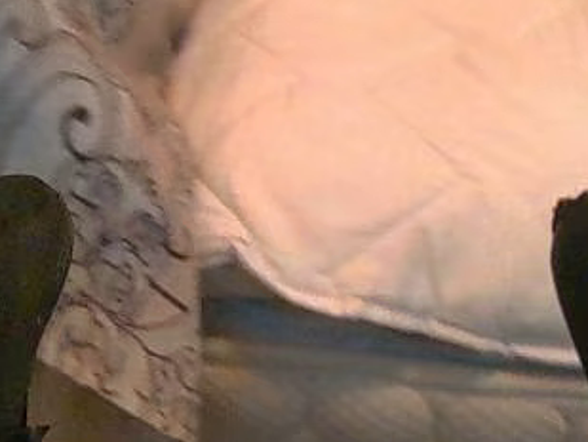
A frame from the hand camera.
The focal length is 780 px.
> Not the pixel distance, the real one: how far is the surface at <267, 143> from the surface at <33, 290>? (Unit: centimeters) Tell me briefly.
34 centimetres or so.
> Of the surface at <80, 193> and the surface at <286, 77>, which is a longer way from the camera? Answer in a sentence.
The more distant is the surface at <286, 77>.
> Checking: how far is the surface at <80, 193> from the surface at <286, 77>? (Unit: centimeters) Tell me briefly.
About 23 centimetres.
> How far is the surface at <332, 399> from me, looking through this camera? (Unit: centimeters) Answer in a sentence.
The camera is 44 centimetres from the surface at <332, 399>.
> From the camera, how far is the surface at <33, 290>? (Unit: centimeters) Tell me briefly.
Somewhere near 9 centimetres.
